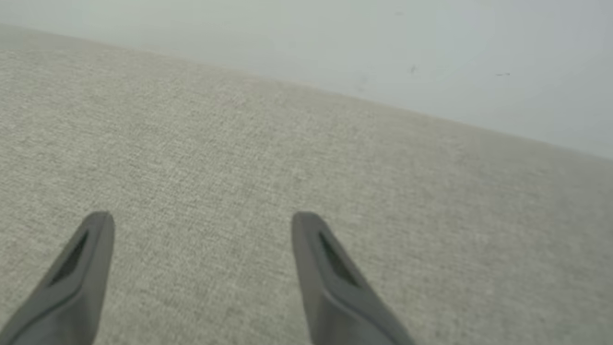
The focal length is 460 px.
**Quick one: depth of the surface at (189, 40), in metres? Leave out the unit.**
0.477

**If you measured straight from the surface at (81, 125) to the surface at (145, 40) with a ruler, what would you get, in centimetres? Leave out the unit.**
31.6

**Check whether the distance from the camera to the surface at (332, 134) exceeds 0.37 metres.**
Nope

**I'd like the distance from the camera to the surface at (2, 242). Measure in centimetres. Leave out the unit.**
13.7

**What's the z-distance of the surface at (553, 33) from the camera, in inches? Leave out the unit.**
16.2

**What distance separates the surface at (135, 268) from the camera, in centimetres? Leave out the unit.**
14.1

